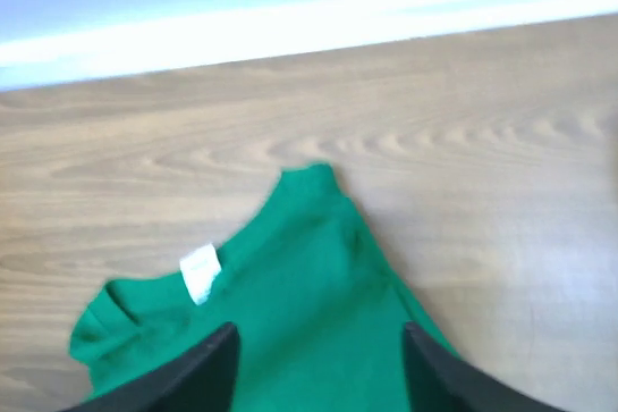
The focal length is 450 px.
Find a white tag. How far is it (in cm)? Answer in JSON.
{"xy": [201, 265], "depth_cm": 30.6}
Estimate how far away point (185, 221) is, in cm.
31.5
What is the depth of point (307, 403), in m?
0.260
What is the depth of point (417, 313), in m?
0.255
